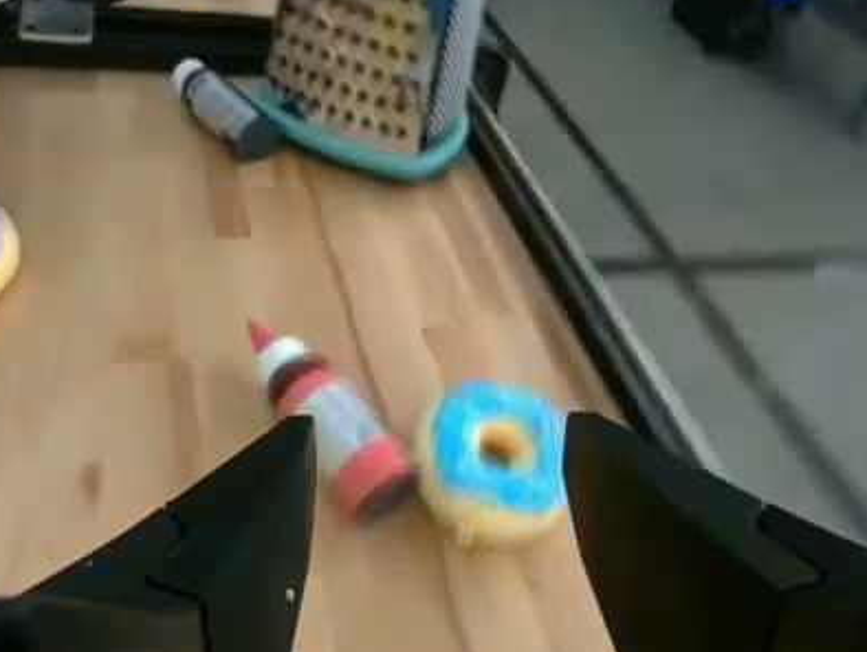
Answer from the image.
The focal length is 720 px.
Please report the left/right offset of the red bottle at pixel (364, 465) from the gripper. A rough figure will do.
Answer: 2 centimeters left
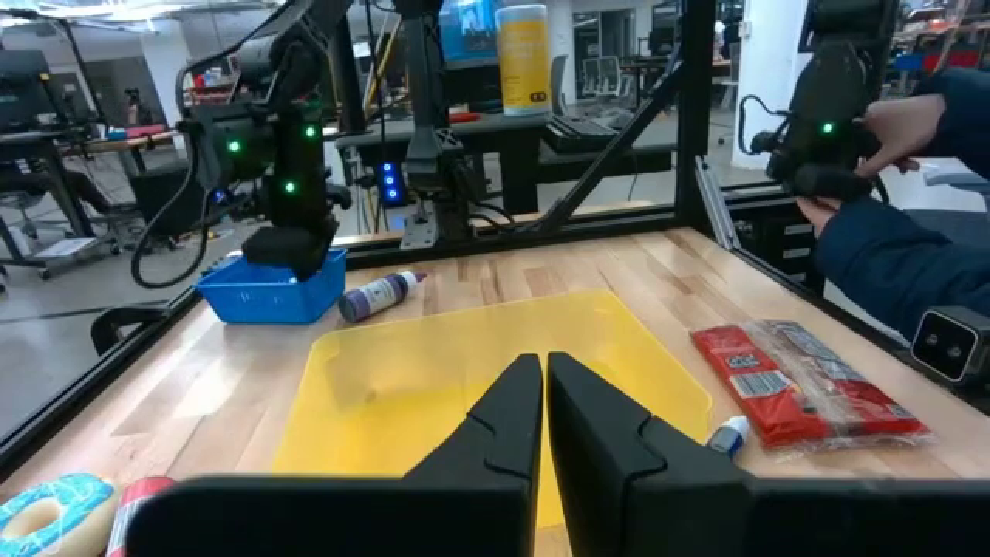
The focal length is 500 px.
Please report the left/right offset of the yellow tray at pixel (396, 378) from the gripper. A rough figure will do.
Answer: 10 centimeters left
